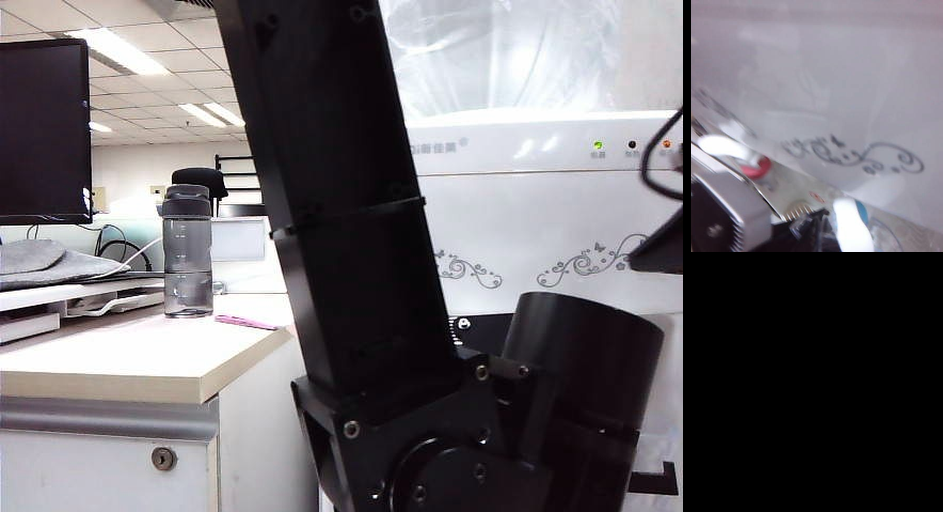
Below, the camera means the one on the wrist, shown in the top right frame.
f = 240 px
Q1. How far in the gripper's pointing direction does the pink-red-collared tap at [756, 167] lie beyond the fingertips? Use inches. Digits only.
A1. 3.9

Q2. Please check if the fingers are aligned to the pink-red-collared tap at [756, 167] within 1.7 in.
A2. nope

